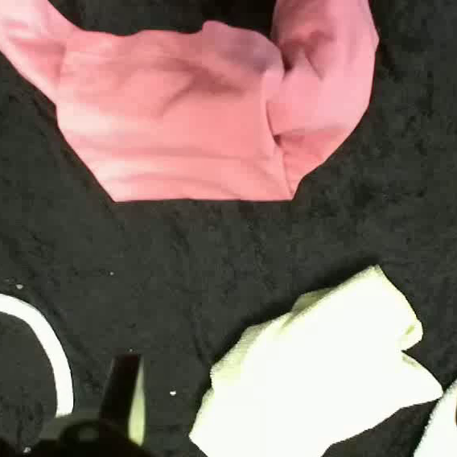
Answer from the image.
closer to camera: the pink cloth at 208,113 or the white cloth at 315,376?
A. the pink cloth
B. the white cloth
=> A
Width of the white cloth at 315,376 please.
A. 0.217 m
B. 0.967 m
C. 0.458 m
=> A
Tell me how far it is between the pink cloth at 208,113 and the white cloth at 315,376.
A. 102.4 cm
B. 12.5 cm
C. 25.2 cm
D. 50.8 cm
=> C
